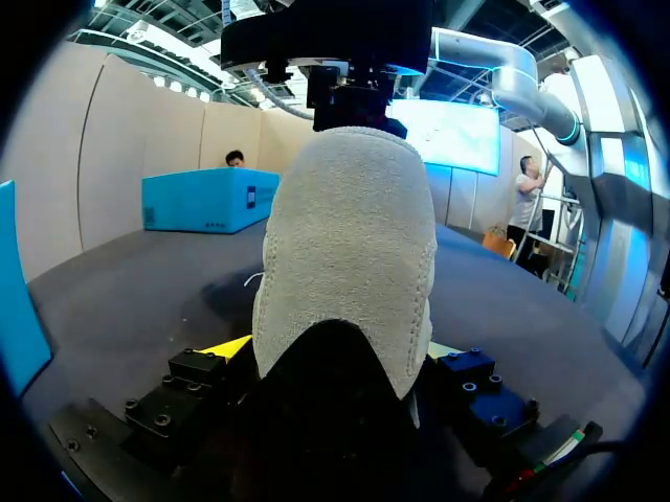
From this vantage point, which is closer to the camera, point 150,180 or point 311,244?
point 311,244

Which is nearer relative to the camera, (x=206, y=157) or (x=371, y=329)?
(x=371, y=329)

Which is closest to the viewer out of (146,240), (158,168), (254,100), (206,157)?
(146,240)

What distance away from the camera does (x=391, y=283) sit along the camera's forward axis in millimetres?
68

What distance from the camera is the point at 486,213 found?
6.149ft

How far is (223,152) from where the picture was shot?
2143 millimetres

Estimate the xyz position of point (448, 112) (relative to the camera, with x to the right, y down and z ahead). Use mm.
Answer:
(1053, -1314, 1505)

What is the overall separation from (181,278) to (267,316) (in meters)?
0.217

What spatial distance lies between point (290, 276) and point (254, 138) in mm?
2844

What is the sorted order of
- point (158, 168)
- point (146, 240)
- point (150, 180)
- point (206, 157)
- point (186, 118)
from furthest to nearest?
point (206, 157)
point (186, 118)
point (158, 168)
point (150, 180)
point (146, 240)

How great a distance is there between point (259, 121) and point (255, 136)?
0.669 feet

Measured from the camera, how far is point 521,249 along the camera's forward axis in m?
1.325

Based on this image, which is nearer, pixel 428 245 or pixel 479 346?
pixel 428 245

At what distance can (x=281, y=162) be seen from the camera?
2412mm

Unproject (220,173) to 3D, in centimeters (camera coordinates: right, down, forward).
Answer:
(-23.1, -17.0, 38.8)

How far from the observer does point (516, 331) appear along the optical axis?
0.521ft

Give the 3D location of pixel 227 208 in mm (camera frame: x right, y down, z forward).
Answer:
(-218, -98, 414)

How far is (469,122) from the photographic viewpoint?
56.69 inches

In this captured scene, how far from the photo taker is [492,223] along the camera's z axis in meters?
1.879

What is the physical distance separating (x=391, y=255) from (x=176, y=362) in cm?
8.8

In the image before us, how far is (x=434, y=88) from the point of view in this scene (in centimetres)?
285.4

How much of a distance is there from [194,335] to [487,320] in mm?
269

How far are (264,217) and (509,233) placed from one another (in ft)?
6.645
